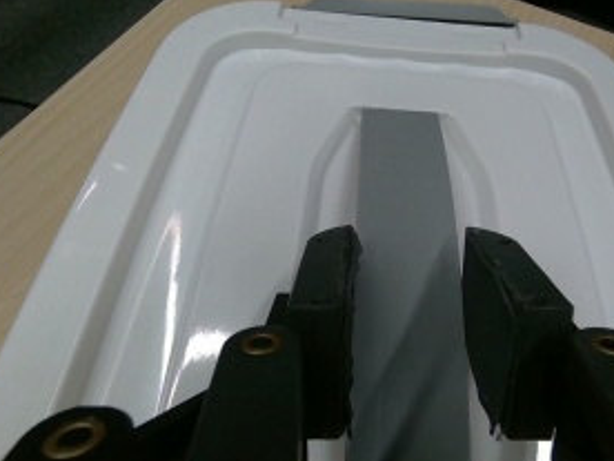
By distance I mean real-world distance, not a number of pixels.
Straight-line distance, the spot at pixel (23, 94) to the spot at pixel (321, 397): 56.4 inches.
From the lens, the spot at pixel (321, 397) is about 3.0 inches away.
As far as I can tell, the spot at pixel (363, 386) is 3.4 inches from the camera.
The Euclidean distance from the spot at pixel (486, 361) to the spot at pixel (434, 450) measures 0.7 inches.
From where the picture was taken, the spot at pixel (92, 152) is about 13.5 inches away.
